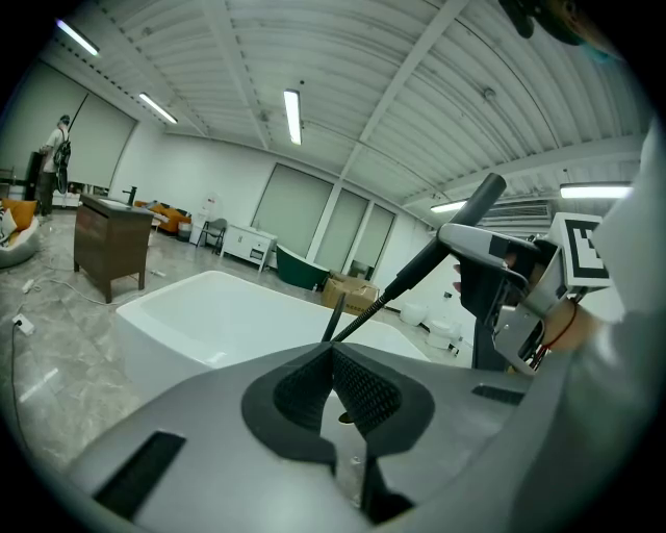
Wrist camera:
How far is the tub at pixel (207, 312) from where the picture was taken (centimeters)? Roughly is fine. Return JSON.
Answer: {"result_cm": 78}
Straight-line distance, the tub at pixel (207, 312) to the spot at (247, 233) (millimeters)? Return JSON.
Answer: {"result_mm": 2652}
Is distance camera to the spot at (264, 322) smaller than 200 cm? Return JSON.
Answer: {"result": true}
